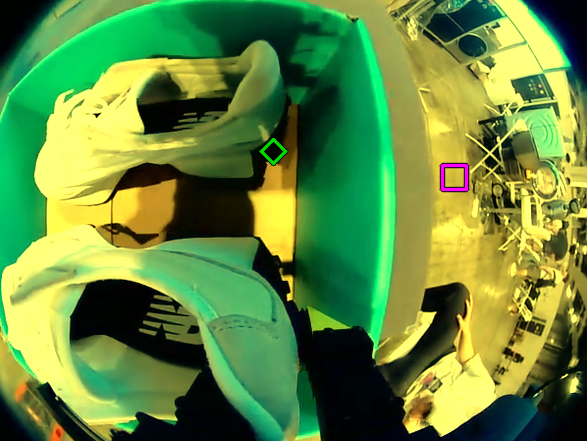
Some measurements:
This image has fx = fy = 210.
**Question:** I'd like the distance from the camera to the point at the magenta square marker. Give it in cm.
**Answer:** about 142.5 centimetres

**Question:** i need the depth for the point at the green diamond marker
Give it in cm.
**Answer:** about 21.3 centimetres

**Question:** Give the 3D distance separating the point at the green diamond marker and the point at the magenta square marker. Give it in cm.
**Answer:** about 192.6 centimetres

